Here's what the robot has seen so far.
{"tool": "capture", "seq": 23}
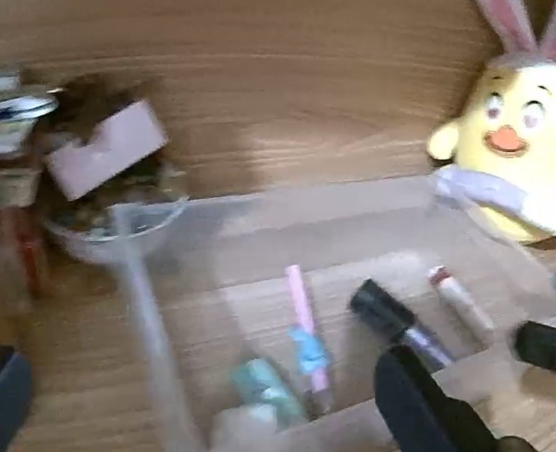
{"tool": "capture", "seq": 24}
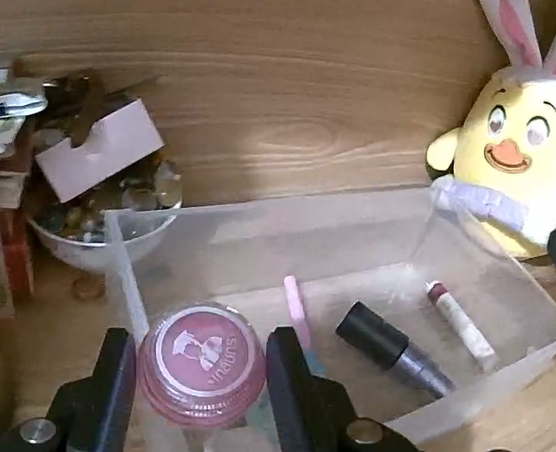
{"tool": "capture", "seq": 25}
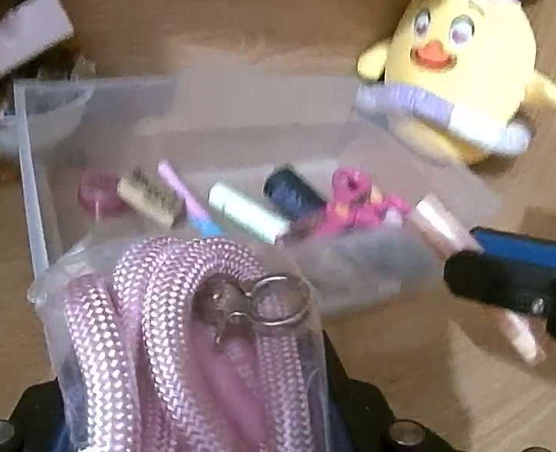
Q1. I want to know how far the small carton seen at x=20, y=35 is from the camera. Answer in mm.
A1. 249 millimetres

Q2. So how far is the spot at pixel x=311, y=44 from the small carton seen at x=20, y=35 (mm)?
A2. 287 millimetres

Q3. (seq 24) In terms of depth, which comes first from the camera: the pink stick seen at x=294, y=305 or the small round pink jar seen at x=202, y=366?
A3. the small round pink jar

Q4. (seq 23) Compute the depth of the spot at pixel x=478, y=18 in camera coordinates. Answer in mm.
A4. 426 millimetres

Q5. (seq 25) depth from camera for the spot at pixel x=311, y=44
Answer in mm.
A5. 450 millimetres

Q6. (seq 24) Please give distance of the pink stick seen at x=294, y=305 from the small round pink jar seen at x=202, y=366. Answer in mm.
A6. 208 millimetres

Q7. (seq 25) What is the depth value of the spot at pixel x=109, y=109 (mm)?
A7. 275 millimetres

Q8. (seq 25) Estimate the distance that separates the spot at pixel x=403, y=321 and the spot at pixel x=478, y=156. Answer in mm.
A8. 211 millimetres

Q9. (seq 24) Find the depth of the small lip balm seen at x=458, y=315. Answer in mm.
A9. 338 millimetres

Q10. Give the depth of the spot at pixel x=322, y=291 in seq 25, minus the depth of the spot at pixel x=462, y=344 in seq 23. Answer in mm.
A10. -92 millimetres

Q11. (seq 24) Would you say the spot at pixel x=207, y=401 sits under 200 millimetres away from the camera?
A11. yes

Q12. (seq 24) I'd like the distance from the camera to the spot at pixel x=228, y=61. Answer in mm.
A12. 342 millimetres

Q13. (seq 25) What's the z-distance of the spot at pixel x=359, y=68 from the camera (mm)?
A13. 480 millimetres

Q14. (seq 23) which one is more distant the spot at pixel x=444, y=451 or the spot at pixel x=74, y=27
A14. the spot at pixel x=74, y=27

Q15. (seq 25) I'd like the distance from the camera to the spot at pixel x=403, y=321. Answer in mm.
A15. 283 millimetres

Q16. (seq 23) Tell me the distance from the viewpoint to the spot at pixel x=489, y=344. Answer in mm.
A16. 322 millimetres

